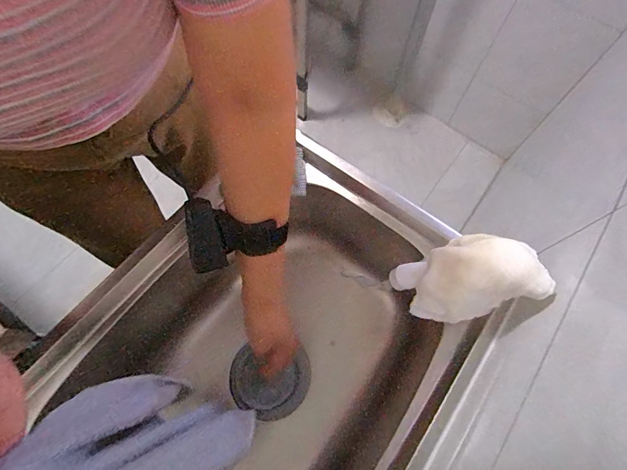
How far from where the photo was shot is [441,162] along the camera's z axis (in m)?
1.43

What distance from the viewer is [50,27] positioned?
183mm

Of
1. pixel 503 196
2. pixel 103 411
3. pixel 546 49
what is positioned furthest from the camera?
pixel 503 196

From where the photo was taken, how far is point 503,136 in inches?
49.74

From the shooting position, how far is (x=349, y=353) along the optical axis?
0.53 meters

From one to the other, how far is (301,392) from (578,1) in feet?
3.68

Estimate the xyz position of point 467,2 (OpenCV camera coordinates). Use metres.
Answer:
(0.449, -0.671, 1.028)

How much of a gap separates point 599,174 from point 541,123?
0.25 meters

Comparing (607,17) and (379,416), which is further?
(607,17)

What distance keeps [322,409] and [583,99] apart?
1.11 m

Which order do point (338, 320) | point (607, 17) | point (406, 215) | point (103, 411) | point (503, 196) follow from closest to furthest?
point (103, 411) < point (406, 215) < point (338, 320) < point (607, 17) < point (503, 196)

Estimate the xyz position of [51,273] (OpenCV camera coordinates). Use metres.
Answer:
(-0.766, 0.114, 1.090)

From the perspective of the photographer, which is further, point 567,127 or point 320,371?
point 567,127

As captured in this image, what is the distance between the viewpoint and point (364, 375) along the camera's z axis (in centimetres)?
51.1

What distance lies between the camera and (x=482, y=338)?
14.81 inches

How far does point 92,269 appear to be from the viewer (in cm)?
116.7

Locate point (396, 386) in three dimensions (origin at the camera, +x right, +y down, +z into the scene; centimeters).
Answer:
(11.5, 20.9, 49.3)

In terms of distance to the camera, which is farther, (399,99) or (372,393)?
(399,99)

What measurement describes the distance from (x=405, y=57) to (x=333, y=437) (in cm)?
114.2

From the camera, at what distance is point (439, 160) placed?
4.707ft

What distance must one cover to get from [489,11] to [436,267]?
1.01 metres

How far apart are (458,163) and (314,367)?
1.15 metres

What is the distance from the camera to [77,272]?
1.14m
